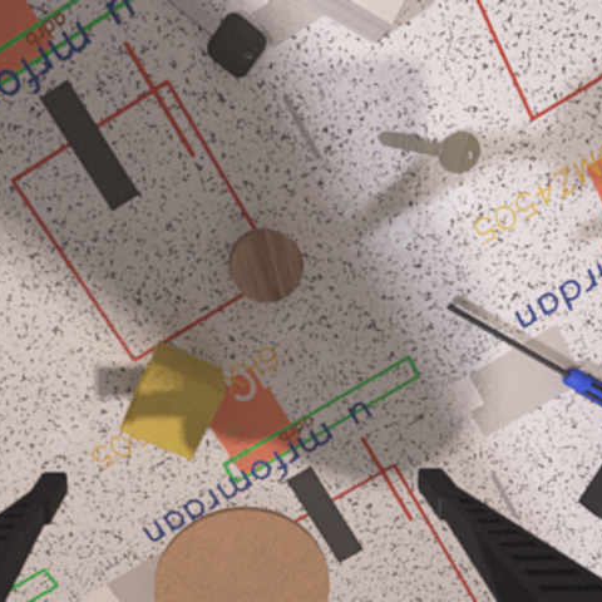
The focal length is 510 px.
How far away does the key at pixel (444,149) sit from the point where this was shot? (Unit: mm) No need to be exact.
Around 246 mm.
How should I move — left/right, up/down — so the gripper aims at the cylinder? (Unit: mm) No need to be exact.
14 mm to the right, 56 mm up.
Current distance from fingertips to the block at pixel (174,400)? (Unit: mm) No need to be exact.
Around 80 mm.
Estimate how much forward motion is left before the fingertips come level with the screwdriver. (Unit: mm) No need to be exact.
Around 111 mm.
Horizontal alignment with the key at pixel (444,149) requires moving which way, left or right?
Right.
